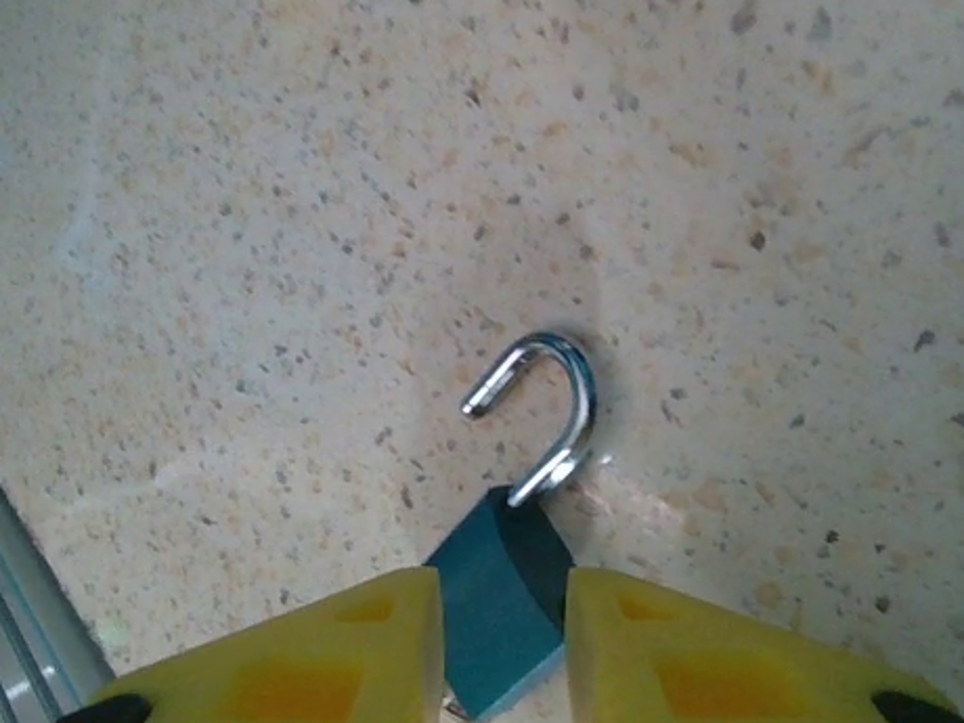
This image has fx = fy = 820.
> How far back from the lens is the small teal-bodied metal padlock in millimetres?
about 112 mm
